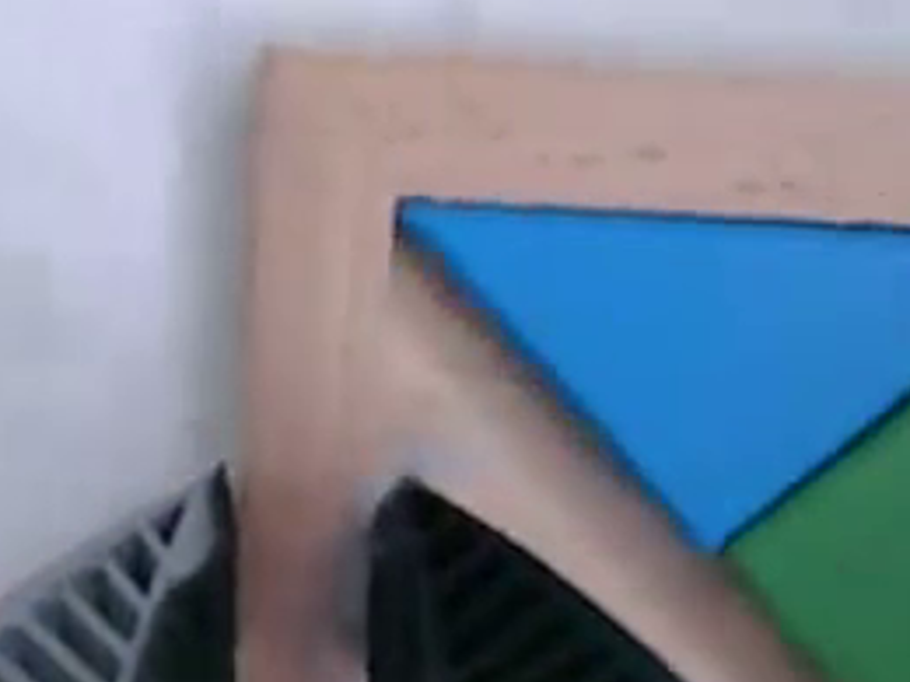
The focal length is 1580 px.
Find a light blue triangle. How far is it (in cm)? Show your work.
Position in the image: (726, 354)
Edges: (716, 551), (735, 223)
Apparent size = √((735 - 716)² + (551 - 223)²) = 329 px
Physical size ≈ 2.4 cm
Depth = focal length · physical size / apparent size = 1580 · 2.4 / 329 = 11.5 cm
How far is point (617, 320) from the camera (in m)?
0.111
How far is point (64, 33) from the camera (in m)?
0.114
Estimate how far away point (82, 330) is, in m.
0.119
